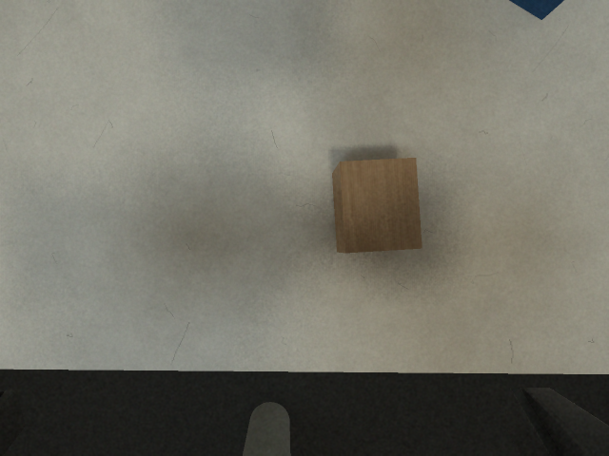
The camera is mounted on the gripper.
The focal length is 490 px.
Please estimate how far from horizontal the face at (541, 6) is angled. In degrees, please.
90

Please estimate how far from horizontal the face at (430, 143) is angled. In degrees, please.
0

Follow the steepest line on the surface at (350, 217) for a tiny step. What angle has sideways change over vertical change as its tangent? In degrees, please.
90

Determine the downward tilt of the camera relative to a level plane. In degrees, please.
87

